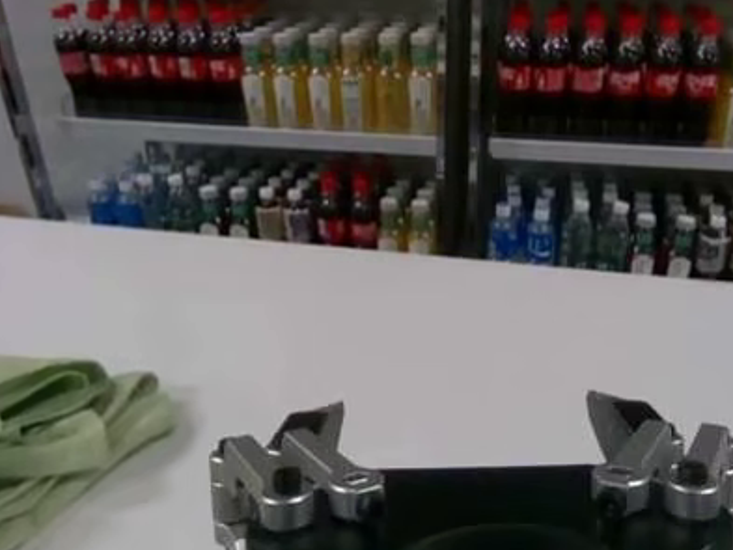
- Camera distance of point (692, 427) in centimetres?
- 37.0 centimeters
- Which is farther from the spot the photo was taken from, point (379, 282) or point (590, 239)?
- point (590, 239)
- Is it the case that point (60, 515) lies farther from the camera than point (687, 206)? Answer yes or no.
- no
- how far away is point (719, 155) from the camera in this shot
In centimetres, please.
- 109.0 centimeters
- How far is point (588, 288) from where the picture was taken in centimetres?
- 53.5 centimeters
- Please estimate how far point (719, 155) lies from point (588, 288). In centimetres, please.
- 76.4 centimeters
